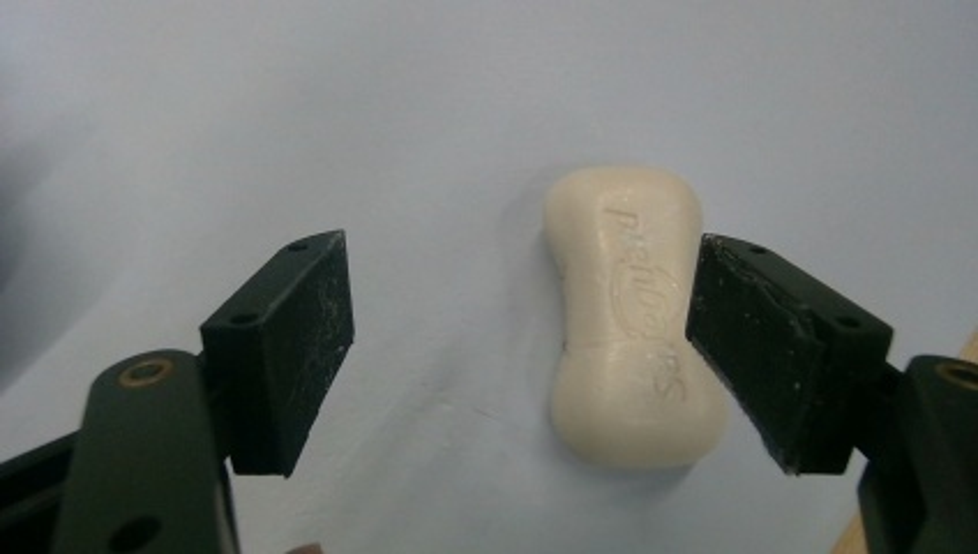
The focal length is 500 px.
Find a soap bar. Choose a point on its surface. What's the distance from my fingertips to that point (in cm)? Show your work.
Where the fingertips would meet: at (511, 255), depth ≈ 10.8 cm
Soap bar: at (626, 317), depth ≈ 14.3 cm
Ahead = object depth - fingertip depth = 14.3 - 10.8 = 3.5 cm
Right of the fingertips ≈ 3.4 cm
Down from the fingertips ≈ 1.6 cm
Straight-line distance = √(ahead² + right² + down²) = √(3.5² + 3.4² + 1.6²) = 5.1 cm
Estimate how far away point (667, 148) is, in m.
0.192
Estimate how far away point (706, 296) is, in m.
0.102
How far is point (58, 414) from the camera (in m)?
0.163
